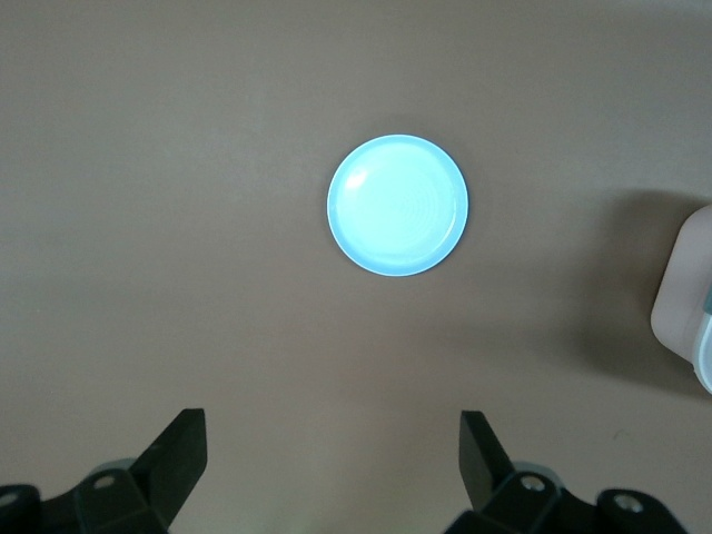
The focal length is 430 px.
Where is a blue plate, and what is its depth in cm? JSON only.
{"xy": [397, 206], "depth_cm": 58.1}
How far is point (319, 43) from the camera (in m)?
0.565
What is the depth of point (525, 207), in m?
0.572
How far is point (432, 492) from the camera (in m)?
0.642
